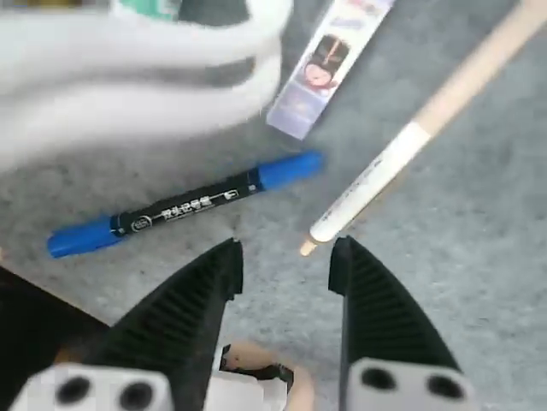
Question: Can you tell how far the blue marker at (185, 207) is from the camera? Tell me briefly.
Answer: 6.7 inches from the camera.

Question: How much distance separates the camera from point (311, 396)? Tell me briefly.
Answer: Estimated at 10.4 inches.

Question: What is the Euclidean distance between point (303, 88) and the blue marker at (185, 207)? Tell me briefly.
Answer: Straight line: 3.0 inches.

Question: Which of point (352, 241) and point (530, 368) is at the front, depth-wise? Tell me briefly.
Answer: Point (352, 241) is in front.

Question: what depth is point (489, 188) at
Tell me briefly.
Answer: Maybe 6.4 inches.

Question: Let me know the depth of point (303, 88). Tell me briefly.
Answer: Depth: 5.1 inches.

Question: Is it the case that point (261, 379) is closer to the camera than point (370, 330)? Yes or no?
Answer: no

